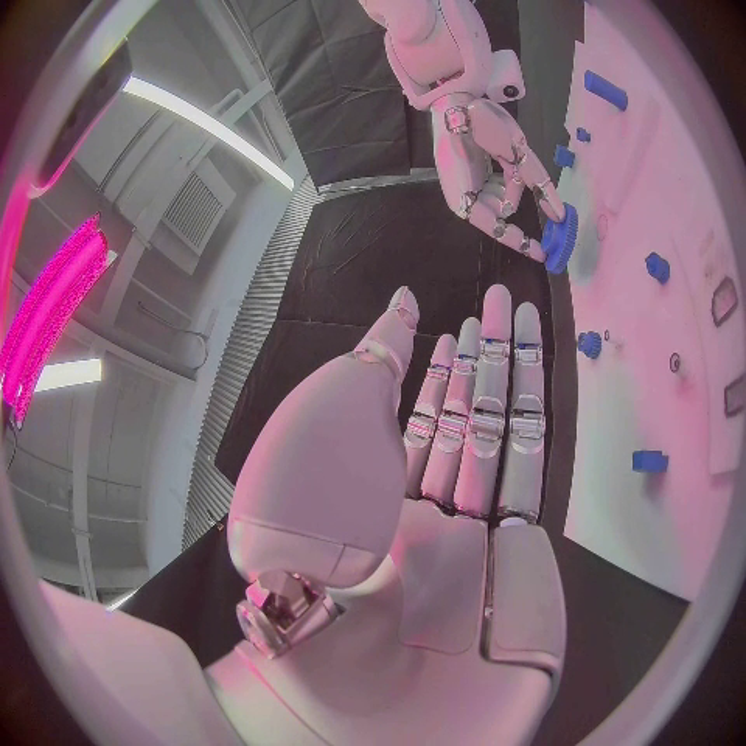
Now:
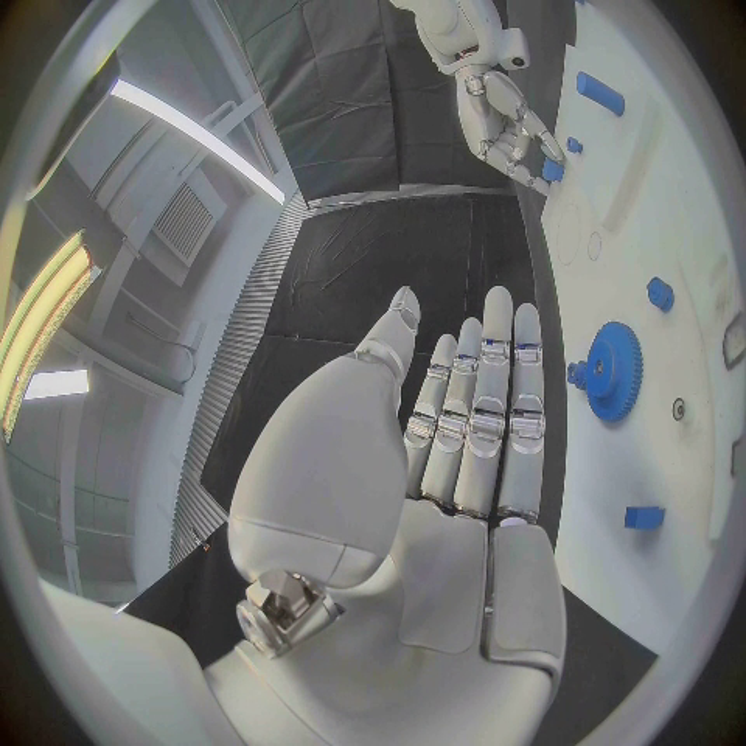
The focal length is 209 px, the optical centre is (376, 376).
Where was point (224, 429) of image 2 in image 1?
[238, 412]
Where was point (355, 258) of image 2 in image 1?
[366, 243]
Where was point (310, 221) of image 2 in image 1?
[320, 206]
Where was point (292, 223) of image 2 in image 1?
[302, 208]
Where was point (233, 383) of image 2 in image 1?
[246, 367]
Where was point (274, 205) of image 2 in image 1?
[283, 192]
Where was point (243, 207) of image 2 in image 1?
[252, 194]
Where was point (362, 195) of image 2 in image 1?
[373, 179]
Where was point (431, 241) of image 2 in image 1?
[442, 226]
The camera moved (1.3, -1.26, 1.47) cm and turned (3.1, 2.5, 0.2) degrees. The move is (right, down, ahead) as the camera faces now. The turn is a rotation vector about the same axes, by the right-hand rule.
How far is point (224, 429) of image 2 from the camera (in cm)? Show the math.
Same point in image 1: (238, 412)
Lens distortion: too large to triangulate
Depth by eye: about 90.8 cm
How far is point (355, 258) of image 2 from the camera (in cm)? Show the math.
Same point in image 1: (366, 243)
Lens distortion: too large to triangulate
Depth by eye: about 97.7 cm
